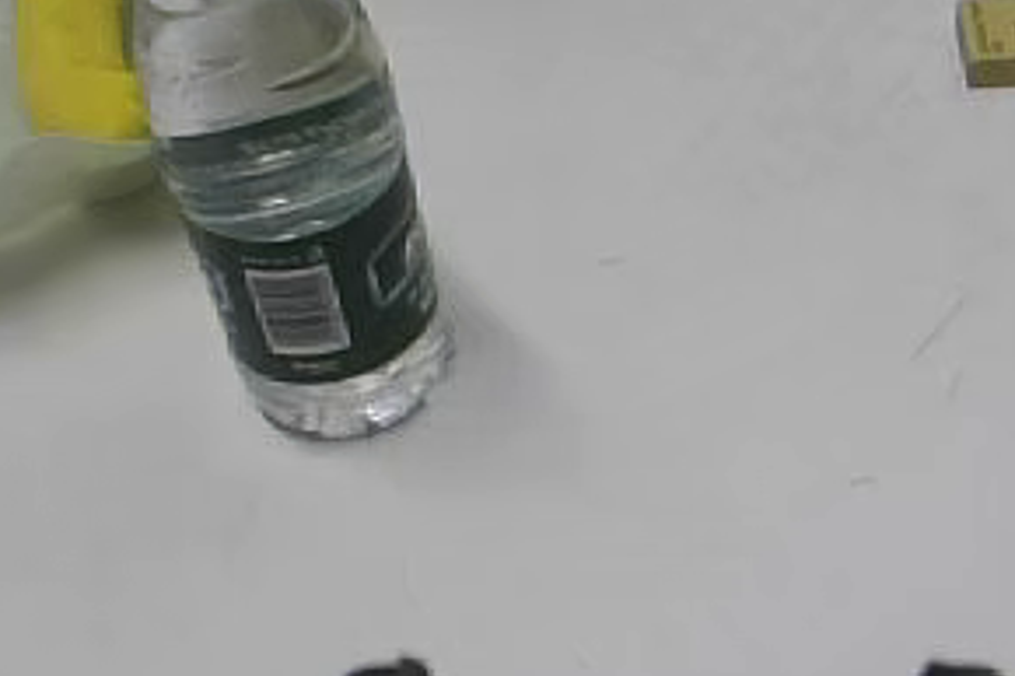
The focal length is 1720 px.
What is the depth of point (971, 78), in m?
0.544
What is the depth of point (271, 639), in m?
0.425
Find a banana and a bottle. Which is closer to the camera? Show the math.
Banana: at (71, 12), depth ≈ 54.7 cm
Bottle: at (257, 47), depth ≈ 38.0 cm
Depths: 38.0 < 54.7
Closer: bottle
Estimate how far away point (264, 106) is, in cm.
38.7
